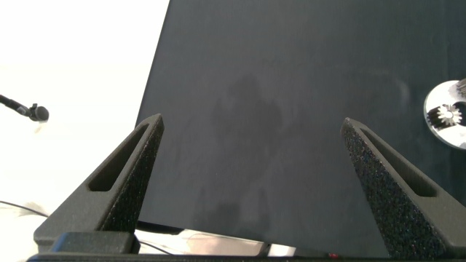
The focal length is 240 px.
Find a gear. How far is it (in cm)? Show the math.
Pixel: (444, 116)
Edge pixels: (440, 105), (448, 127)
Span in pixels = √((448 - 440)² + (127 - 105)²) = 23 px
Physical span ≈ 4.0 cm
Distance from the camera = focal length · physical span / span in pixels = 240 · 4.0 / 23 = 41.7 cm
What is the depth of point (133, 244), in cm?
6.1
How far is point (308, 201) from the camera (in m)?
0.415
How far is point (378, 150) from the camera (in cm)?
10.1
